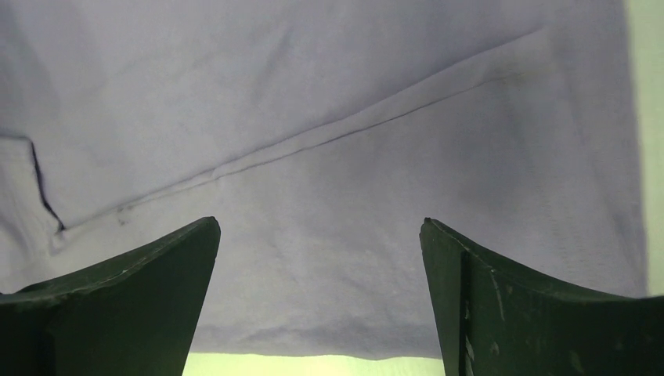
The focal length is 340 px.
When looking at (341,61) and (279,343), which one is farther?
(279,343)

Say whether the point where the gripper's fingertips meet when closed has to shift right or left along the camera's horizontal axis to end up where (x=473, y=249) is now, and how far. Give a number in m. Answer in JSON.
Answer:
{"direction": "right", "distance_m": 0.050}

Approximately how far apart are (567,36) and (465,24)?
0.040 metres

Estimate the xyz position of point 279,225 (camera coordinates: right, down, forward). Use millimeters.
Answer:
(-31, 25, 215)

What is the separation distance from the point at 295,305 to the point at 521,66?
189 millimetres

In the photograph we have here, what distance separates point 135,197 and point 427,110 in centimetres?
22.9

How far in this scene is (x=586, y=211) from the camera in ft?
0.487

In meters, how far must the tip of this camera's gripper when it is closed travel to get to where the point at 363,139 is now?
0.058

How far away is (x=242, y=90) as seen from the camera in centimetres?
20.1

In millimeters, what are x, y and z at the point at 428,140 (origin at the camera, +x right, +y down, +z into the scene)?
(50, -23, 167)

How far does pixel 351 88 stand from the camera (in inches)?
6.91

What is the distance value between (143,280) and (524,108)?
0.160 m

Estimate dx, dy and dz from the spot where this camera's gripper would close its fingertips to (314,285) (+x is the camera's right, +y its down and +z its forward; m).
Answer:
(-0.003, 0.046, 0.068)

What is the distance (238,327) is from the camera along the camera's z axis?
25.6cm

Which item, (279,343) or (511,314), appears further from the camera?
(279,343)

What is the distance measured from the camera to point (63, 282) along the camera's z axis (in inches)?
3.08

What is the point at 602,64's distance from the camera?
5.25 inches

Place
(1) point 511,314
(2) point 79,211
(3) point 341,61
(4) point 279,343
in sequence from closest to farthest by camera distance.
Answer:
(1) point 511,314 → (3) point 341,61 → (4) point 279,343 → (2) point 79,211

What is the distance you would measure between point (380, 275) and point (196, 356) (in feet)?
0.641

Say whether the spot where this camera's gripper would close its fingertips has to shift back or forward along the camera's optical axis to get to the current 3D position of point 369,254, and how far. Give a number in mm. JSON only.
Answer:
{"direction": "forward", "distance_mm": 47}

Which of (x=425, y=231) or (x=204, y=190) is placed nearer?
(x=425, y=231)

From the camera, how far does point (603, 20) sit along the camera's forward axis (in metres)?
0.130

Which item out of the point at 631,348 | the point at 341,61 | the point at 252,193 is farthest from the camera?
the point at 252,193

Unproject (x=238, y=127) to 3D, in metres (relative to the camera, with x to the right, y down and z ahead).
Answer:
(-0.056, -0.037, 0.209)

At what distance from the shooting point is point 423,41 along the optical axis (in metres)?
0.157

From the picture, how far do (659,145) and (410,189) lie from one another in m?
0.101

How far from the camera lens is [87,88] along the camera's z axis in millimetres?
254
